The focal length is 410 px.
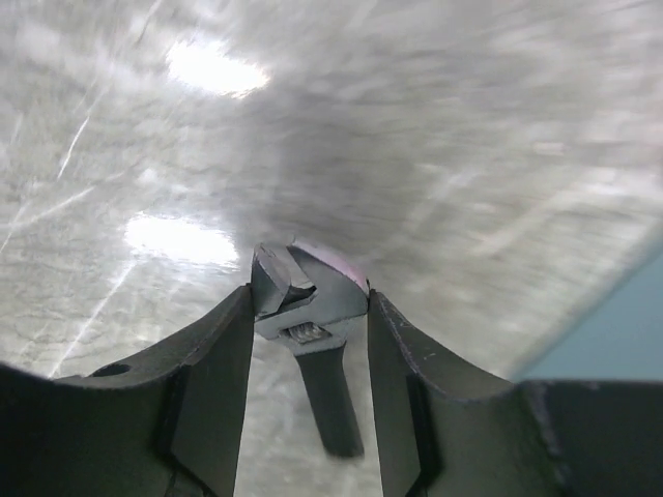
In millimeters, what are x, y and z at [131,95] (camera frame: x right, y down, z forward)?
(-89, -70, 181)

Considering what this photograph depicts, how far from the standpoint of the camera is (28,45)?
17.0 centimetres

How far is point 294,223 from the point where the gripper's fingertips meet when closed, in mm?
69

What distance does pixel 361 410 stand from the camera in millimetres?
253

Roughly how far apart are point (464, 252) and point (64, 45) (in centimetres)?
21.6

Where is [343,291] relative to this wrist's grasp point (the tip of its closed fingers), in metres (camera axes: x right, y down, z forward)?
(0.011, -0.002, 0.004)

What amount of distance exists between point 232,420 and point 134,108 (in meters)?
0.146

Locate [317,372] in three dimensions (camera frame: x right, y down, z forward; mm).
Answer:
(-6, 55, 184)

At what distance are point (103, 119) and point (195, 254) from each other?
0.074m

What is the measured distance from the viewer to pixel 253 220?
206mm

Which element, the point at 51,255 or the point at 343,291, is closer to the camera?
the point at 343,291

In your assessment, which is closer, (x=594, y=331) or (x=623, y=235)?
(x=623, y=235)

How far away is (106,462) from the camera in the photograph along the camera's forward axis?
0.055 m

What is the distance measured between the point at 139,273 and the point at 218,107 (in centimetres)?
9.3

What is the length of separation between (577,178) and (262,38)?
180mm

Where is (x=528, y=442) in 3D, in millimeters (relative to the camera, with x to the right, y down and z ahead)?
(18, 18, 37)

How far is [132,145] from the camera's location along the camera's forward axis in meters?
0.187

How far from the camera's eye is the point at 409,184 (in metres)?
0.210

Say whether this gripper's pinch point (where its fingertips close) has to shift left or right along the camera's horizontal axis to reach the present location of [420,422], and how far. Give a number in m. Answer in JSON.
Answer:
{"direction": "right", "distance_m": 0.020}

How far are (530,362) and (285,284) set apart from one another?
193mm

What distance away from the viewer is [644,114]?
0.214 m

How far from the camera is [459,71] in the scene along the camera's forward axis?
0.196 m

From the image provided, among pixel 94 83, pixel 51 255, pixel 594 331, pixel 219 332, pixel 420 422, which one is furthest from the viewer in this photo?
pixel 594 331

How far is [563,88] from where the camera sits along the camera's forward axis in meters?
0.205

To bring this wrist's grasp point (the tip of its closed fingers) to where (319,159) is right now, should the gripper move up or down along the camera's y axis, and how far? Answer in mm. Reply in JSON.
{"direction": "up", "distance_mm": 63}

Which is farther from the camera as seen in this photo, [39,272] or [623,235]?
[623,235]

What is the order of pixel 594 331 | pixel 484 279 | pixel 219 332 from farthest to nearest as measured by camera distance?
pixel 594 331 > pixel 484 279 > pixel 219 332
